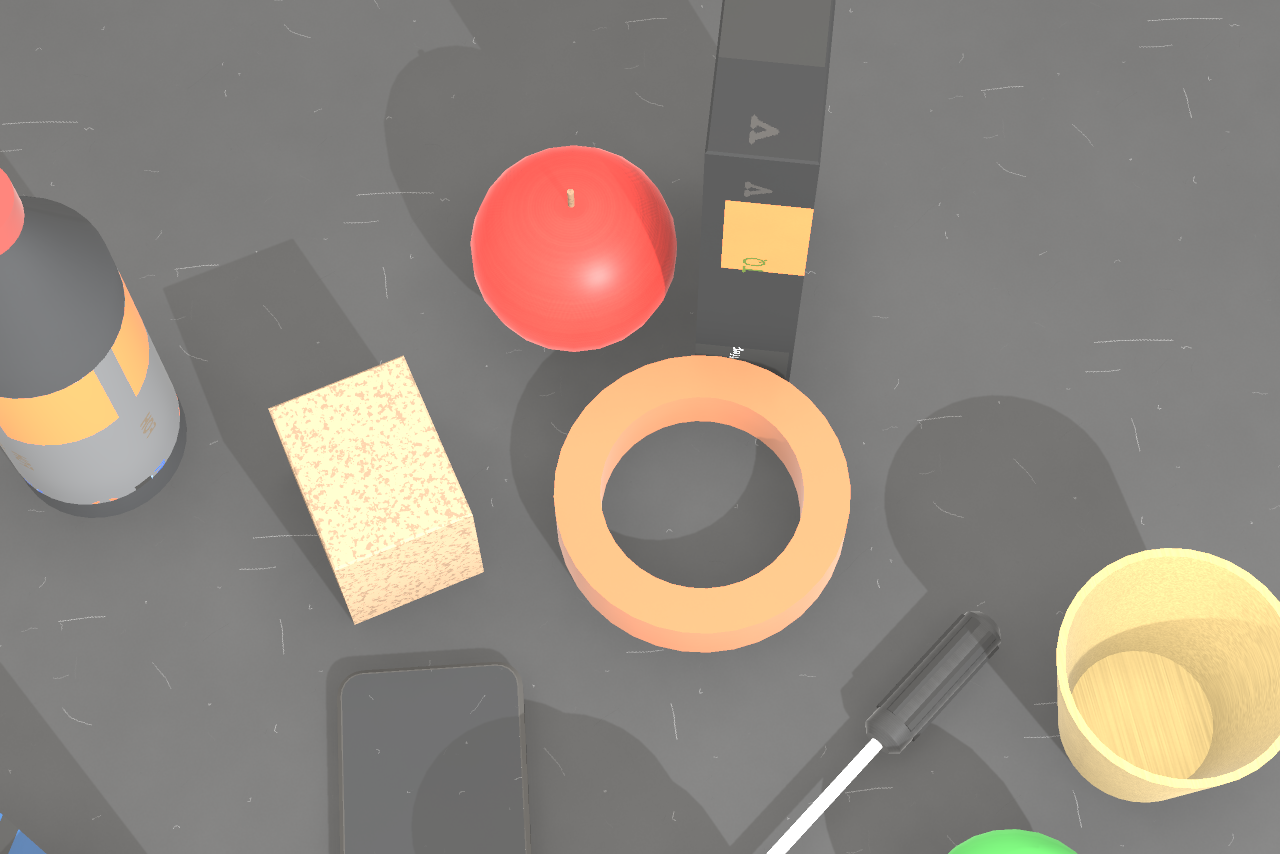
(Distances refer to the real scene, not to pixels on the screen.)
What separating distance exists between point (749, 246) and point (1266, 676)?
9.23 inches

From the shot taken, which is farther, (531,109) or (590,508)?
(531,109)

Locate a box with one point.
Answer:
(761, 177)

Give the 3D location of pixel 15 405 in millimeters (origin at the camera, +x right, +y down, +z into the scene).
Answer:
(-211, -7, 800)

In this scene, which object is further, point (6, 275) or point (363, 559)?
point (363, 559)

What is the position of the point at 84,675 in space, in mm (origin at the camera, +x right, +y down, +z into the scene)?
(-207, 92, 881)

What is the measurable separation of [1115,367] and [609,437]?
0.665 ft

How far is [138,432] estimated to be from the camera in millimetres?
859

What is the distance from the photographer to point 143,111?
970mm

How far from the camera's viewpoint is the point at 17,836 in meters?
0.722

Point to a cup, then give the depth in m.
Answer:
(1169, 675), 0.876 m

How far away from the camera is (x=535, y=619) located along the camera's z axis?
2.915 ft

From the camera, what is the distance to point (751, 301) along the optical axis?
0.855m

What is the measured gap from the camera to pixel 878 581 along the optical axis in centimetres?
89.4

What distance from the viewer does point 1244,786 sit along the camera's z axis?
0.864 metres

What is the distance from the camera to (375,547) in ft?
2.727

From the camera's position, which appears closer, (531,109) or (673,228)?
(673,228)

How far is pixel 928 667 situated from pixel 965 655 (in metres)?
0.015

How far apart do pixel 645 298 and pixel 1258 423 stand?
0.801ft
